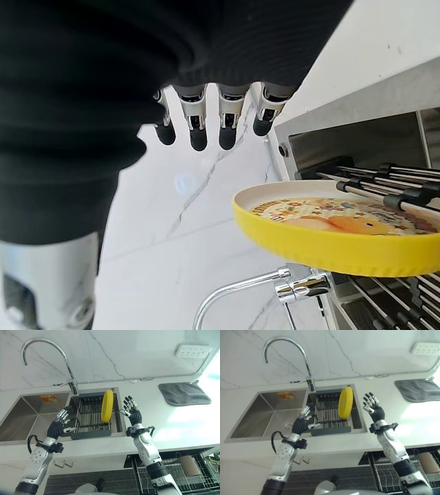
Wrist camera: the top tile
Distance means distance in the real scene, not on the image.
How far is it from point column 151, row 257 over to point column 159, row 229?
80 millimetres
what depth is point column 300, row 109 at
364 millimetres
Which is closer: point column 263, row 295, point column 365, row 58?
point column 365, row 58
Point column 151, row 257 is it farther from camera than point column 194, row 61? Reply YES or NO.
YES
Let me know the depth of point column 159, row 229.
589 millimetres
